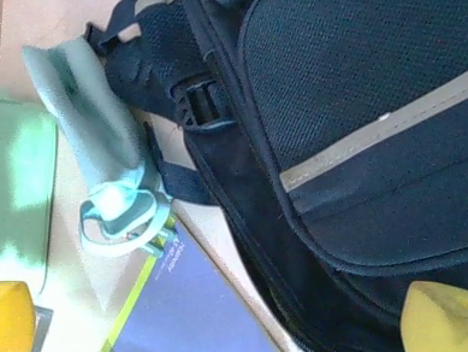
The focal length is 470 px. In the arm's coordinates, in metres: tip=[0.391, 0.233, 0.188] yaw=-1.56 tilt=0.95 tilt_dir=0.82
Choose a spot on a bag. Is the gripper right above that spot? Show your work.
Bag: at (367, 46)
Where the gripper would land: (429, 259)
Error right in the picture ≈ -0.023 m
Error up in the picture ≈ 0.084 m
Picture right, in the arm's axes = (cos(yaw), sin(yaw)) = (cos(-1.56), sin(-1.56)) = (0.011, -1.000)
Picture up, in the arm's axes = (-sin(yaw), cos(yaw)) = (1.000, 0.011)
Move = error right × picture right + error up × picture up = -0.023 × (0.011, -1.000) + 0.084 × (1.000, 0.011) = (0.084, 0.024) m
New position = tip + move = (0.391, 0.233) + (0.084, 0.024) = (0.475, 0.257) m
Distance to move = √(0.084² + 0.024²) = 0.087 m
Lined up (within 0.02 m)? 0.087 ≥ 0.02, so no
